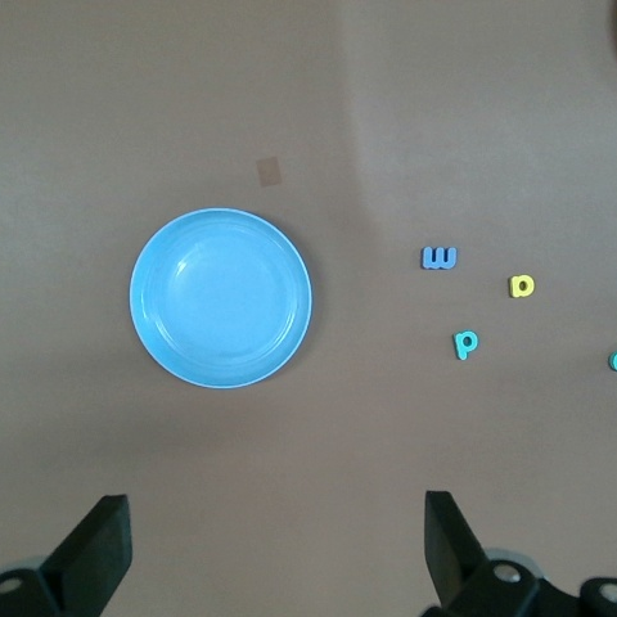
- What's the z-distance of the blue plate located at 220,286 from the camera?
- Roughly 56.0 cm.
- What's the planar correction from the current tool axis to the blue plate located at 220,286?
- Left: 9.2 cm, up: 5.9 cm.
